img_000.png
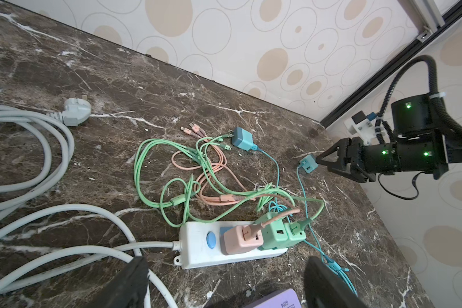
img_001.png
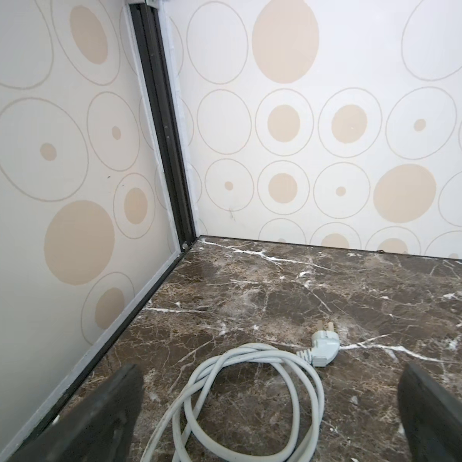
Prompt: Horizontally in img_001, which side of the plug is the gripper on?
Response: left

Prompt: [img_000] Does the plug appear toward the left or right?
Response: left

